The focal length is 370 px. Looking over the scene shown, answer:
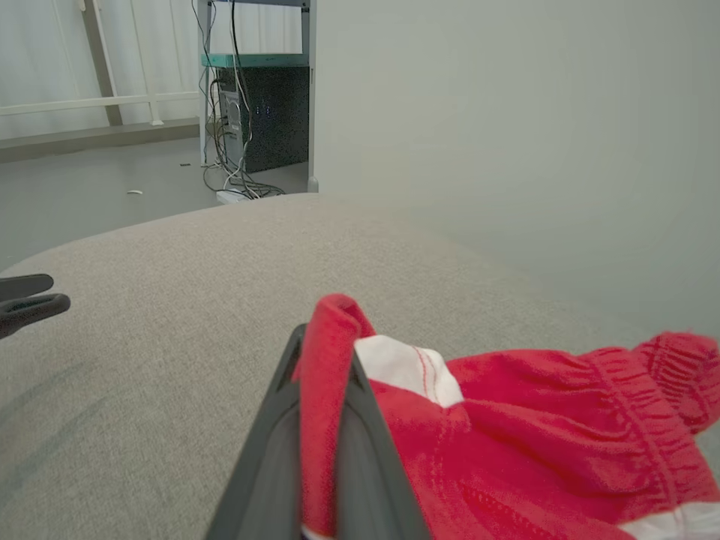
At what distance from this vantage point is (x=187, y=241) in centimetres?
40.0

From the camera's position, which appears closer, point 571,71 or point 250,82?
point 571,71

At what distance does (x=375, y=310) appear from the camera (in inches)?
11.95

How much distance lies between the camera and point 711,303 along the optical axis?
51.7cm

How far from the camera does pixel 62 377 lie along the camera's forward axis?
227 millimetres

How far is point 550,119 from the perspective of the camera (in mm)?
602

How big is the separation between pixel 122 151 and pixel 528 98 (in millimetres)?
2273

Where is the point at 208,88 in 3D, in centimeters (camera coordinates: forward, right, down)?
(169.5, -70.3, -84.2)

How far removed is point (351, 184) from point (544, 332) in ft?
2.39

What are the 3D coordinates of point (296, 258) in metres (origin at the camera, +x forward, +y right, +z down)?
(0.373, -0.065, -0.012)

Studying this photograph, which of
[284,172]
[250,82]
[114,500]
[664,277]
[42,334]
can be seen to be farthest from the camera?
[284,172]

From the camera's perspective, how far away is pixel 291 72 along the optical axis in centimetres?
171.1

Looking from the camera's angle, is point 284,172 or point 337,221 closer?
point 337,221

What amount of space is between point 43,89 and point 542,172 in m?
2.51

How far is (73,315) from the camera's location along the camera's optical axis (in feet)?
0.92

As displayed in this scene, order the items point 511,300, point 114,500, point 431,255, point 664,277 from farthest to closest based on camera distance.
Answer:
1. point 664,277
2. point 431,255
3. point 511,300
4. point 114,500

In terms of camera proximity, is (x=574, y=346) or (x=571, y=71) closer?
(x=574, y=346)

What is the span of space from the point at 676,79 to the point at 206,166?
6.190ft

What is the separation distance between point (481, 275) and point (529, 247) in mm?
327

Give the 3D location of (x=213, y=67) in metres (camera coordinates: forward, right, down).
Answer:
(1.626, -0.648, -0.894)

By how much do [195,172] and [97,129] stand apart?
2.868 feet

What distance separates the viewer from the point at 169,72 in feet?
7.29

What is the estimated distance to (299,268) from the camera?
1.159ft
